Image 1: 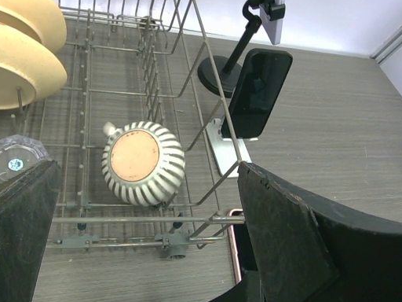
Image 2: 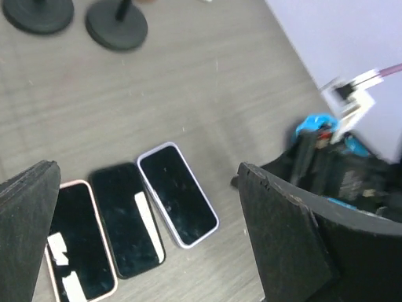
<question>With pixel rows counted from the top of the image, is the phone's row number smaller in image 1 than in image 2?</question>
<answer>yes</answer>
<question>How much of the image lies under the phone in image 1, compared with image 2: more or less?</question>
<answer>more</answer>
